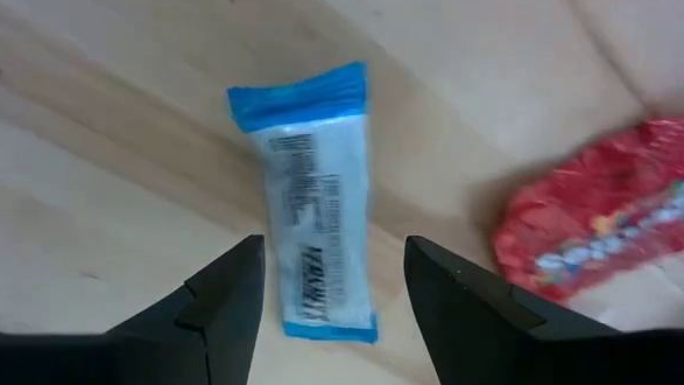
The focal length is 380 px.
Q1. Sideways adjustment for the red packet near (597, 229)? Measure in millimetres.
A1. right 89 mm

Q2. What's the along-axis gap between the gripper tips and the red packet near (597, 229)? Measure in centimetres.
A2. around 2.1 cm

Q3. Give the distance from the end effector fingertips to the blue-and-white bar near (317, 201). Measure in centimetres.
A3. around 2.0 cm

